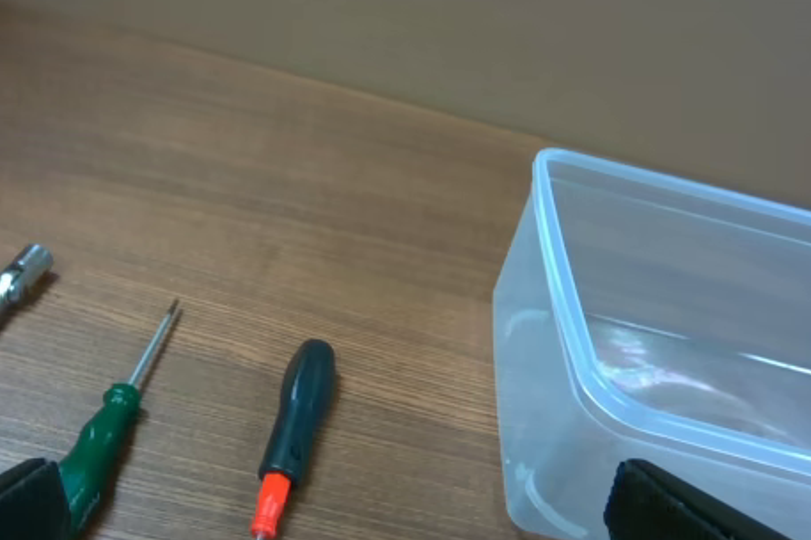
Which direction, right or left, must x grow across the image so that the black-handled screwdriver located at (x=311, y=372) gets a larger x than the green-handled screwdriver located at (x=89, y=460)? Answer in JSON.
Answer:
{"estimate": "right"}
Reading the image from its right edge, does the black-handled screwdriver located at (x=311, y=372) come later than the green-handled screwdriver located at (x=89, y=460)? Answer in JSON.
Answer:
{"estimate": "no"}
